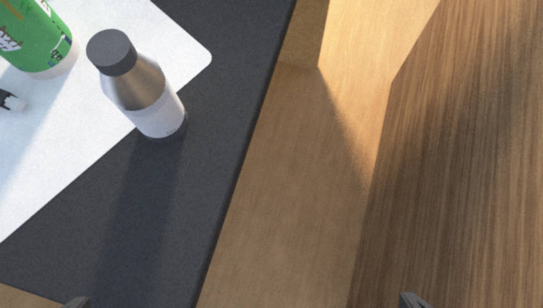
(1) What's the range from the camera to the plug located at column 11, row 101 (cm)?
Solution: Its depth is about 34.3cm.
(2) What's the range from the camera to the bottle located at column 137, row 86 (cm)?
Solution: Its depth is about 25.1cm.
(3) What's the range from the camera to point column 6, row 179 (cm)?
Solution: Its depth is about 32.9cm.
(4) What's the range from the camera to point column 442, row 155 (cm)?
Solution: Its depth is about 55.2cm.
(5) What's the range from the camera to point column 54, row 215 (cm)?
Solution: Its depth is about 31.8cm.
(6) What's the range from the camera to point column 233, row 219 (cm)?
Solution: Its depth is about 104.0cm.
